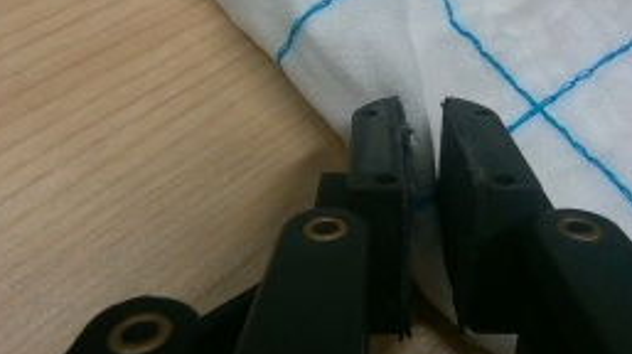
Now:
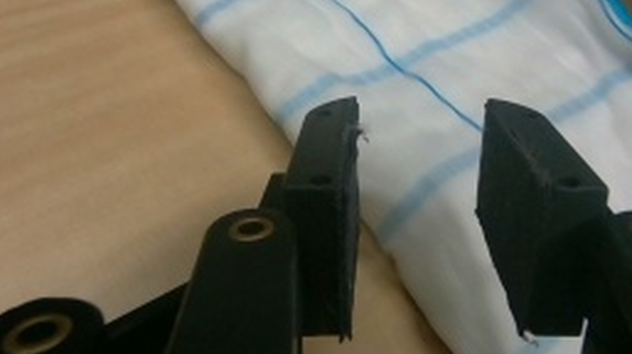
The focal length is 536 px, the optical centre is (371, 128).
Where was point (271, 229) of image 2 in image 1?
on the gripper
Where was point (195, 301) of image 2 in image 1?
on the gripper
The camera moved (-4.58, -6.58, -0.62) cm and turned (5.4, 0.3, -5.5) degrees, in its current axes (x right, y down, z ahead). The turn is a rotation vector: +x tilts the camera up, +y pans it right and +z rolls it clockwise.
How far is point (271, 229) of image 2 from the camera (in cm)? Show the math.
Same point in image 1: it moves with the camera, so can't triangulate
Estimated depth ≈ 6.8 cm
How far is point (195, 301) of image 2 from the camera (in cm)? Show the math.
Same point in image 1: it moves with the camera, so can't triangulate
Estimated depth ≈ 5.6 cm
